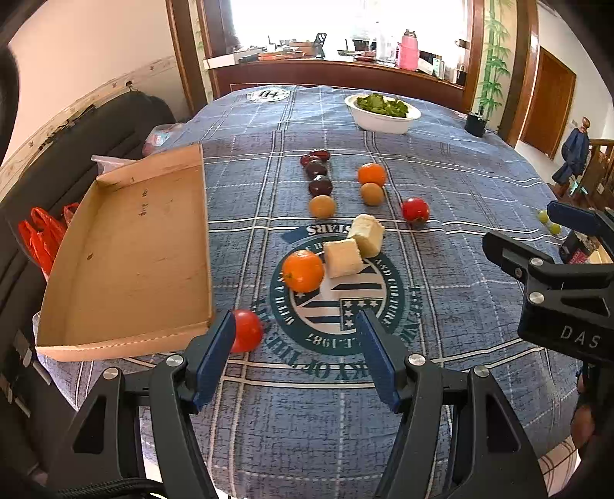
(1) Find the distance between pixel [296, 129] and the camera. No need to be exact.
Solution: Around 41 cm
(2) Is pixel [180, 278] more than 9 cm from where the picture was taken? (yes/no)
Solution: Yes
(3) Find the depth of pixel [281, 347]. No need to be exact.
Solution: Around 17 cm
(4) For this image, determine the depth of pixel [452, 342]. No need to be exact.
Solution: Around 16 cm
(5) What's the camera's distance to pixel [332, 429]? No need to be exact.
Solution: Around 12 cm
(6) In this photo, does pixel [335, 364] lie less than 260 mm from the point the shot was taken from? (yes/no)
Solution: Yes
